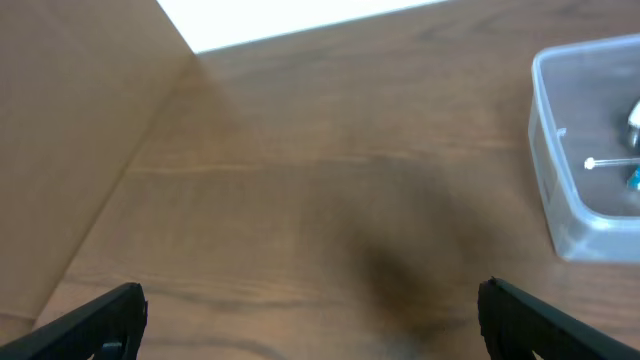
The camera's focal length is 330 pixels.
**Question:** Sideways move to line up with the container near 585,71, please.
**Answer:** Right by 26 cm.

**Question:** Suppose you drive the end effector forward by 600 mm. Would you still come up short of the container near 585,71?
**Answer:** No.

